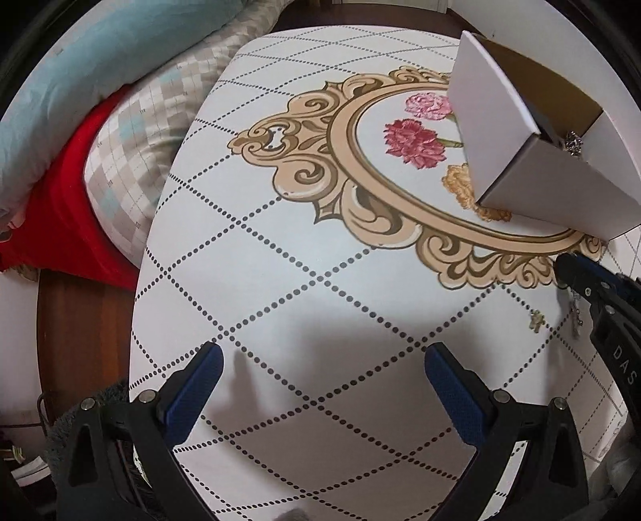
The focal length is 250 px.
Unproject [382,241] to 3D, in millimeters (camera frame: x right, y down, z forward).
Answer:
(34, -17, 134)

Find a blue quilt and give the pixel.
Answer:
(80, 80)

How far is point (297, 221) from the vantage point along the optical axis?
0.142 meters

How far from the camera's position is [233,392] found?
124mm

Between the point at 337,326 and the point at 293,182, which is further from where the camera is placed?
the point at 293,182

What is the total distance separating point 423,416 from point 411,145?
0.170 metres

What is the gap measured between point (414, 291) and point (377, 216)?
47mm

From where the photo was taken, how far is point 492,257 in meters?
0.124

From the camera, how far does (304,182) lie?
147 mm

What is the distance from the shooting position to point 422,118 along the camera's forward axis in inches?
5.93

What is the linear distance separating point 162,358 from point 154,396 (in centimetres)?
8.7

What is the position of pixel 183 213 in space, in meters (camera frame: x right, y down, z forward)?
(-0.100, -0.042, 0.154)

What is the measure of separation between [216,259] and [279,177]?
0.066m

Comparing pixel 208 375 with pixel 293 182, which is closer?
pixel 208 375

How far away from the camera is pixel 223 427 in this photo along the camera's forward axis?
0.120m

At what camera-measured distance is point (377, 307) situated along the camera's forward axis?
0.126 metres

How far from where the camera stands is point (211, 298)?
13.8 centimetres

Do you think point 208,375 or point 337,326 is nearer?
point 208,375

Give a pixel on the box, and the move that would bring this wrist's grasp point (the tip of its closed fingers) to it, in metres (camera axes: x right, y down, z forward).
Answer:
[520, 160], offset (0.095, -0.088, -0.051)
